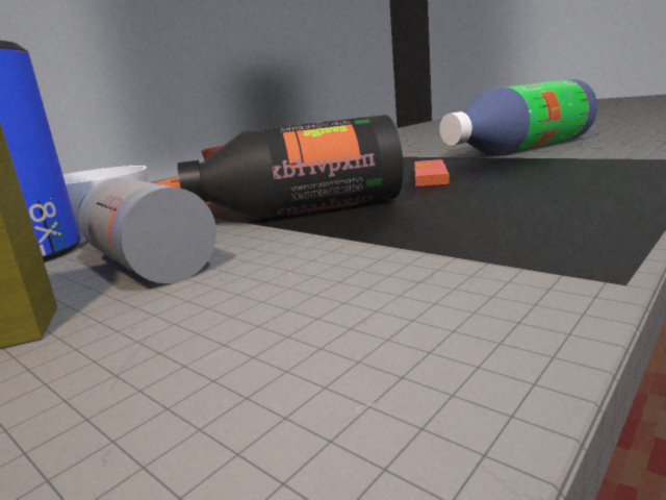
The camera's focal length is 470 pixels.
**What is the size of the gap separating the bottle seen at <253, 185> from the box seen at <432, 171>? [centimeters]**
3.0 centimeters.

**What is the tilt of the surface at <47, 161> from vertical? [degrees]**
0°.

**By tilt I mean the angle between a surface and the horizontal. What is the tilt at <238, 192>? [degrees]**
79°.

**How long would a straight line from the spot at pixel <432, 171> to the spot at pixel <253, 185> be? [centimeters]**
15.8 centimeters.

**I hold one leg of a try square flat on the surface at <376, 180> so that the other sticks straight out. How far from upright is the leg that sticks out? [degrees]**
70°.

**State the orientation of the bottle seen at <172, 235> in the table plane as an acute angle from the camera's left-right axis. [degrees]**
49°.

